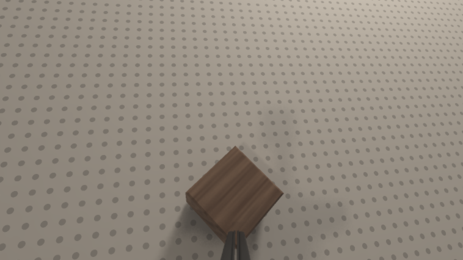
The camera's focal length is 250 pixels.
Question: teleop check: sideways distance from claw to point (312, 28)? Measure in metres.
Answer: 0.099 m right

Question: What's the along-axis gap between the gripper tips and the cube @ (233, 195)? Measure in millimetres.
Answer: 22 mm

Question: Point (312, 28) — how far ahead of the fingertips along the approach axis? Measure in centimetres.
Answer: 18.6 cm

